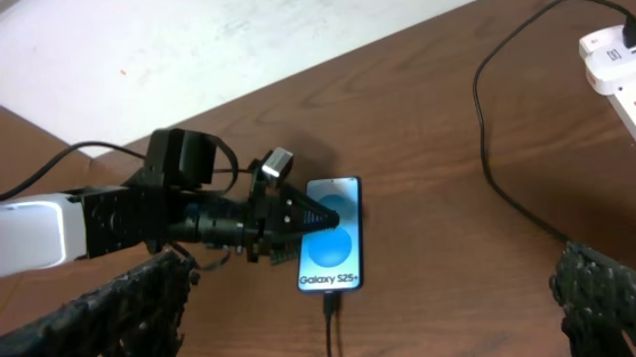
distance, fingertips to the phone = 0.380 m
